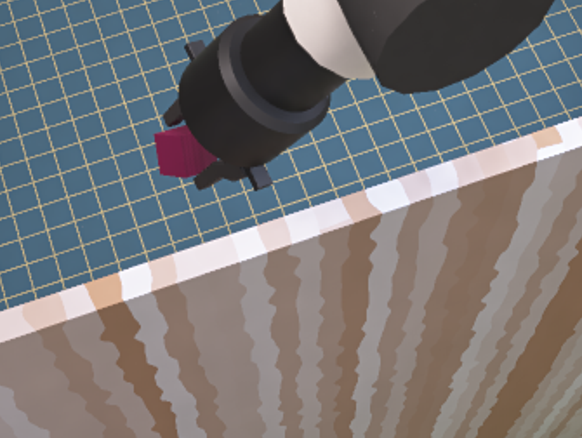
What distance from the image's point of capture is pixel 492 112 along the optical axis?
1.104 m

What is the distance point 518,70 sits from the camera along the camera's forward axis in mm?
1123

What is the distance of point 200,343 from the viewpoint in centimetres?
83.0

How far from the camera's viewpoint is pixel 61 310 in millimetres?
709

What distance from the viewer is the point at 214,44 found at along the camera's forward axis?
67.3 cm

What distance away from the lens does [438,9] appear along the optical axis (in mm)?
529

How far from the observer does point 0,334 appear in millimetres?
702

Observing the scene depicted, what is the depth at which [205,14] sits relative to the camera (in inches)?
45.58
